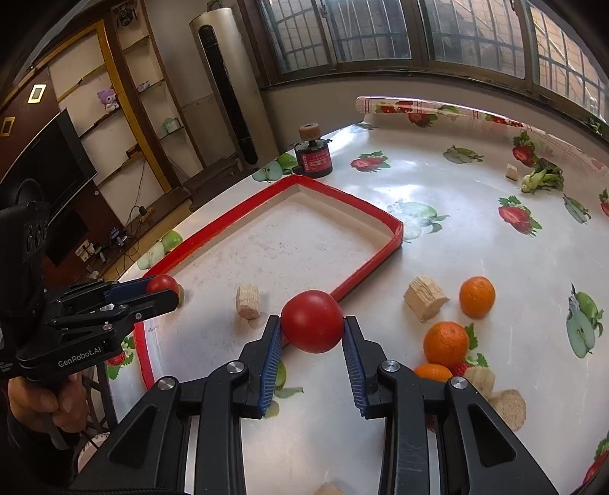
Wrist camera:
(1) With axes x right, y down, z forward, give the vector in meters that goes from the camera to the beige sugarcane chunk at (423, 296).
Solution: [0.092, 0.028, 0.173]
